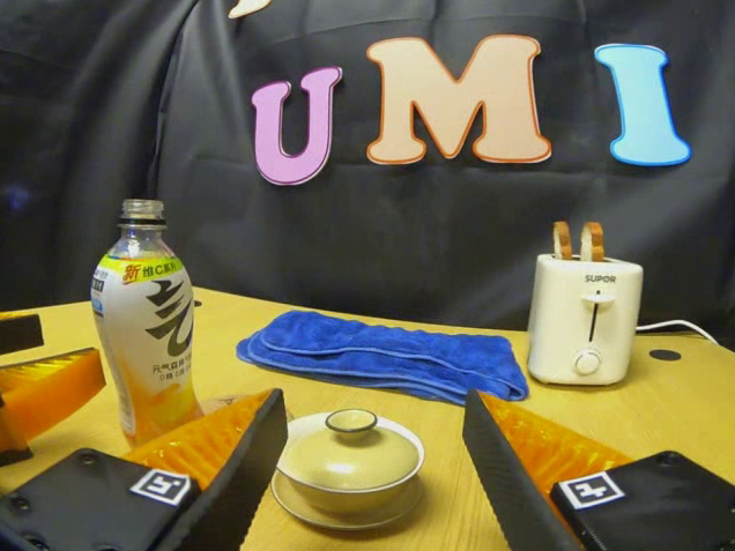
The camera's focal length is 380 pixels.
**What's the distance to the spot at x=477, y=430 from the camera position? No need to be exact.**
That's 13 centimeters.

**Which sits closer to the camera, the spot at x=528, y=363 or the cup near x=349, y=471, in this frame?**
It looks like the cup near x=349, y=471 is nearer.

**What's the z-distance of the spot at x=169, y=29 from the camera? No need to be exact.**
Roughly 92 centimeters from the viewpoint.

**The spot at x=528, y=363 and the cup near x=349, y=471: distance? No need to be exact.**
approx 32 centimeters

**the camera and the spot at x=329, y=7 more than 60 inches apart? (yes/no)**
No

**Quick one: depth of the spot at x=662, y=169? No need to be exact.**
Its depth is about 50 centimeters.

